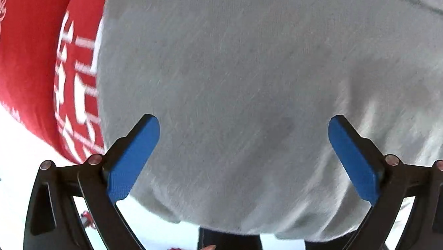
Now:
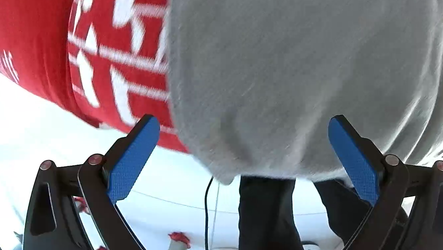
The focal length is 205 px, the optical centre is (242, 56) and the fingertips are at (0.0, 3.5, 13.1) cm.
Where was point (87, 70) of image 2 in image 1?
[71, 142]
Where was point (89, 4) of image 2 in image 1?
[62, 99]
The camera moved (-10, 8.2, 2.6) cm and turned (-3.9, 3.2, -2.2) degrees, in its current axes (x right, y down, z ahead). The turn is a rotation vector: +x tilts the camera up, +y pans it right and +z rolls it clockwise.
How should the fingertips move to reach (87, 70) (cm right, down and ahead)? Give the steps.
Match in image 1: (71, 142)
Lens distortion: too large to triangulate
Estimated depth ~ 15.7 cm
Right of the camera ~ -15.0 cm
Down from the camera ~ 1.4 cm
Offset = (right, down, depth) - fingertips = (-15.0, 1.4, 15.7) - (0.0, 3.5, 13.1) = (-15.0, -2.1, 2.6) cm
Between the fingers? no
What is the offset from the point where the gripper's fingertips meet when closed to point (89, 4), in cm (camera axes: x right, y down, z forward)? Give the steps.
Match in image 1: (62, 99)
Lens distortion: too large to triangulate
Estimated depth ~ 14.5 cm
Right of the camera ~ -14.0 cm
Down from the camera ~ -4.8 cm
Offset = (right, down, depth) - fingertips = (-14.0, -4.8, 14.5) - (0.0, 3.5, 13.1) = (-14.0, -8.3, 1.4) cm
Between the fingers? no
